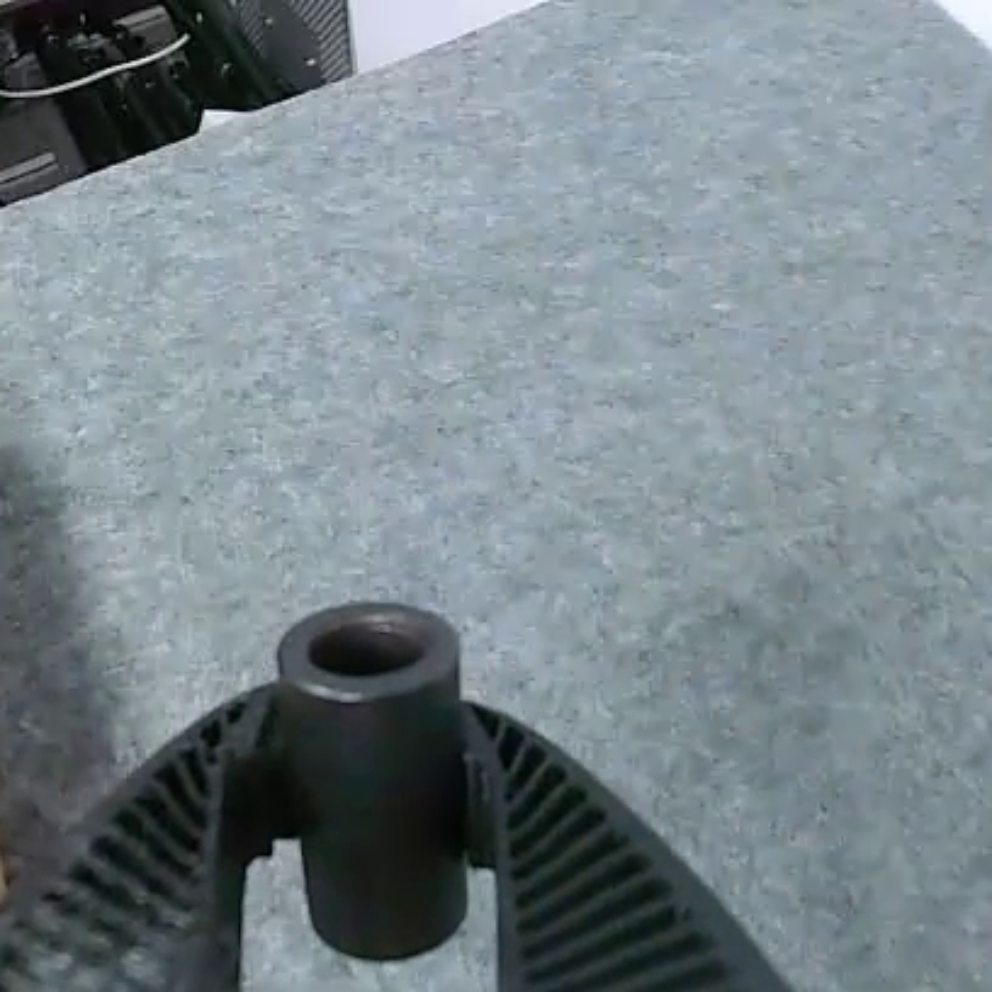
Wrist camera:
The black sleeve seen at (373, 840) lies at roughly 0.12 meters from the camera.
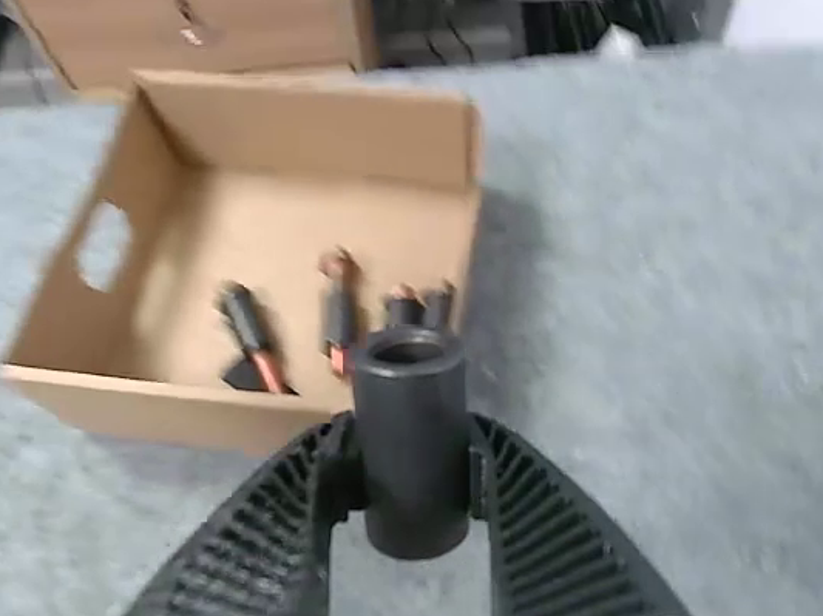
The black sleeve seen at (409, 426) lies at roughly 0.12 meters from the camera.
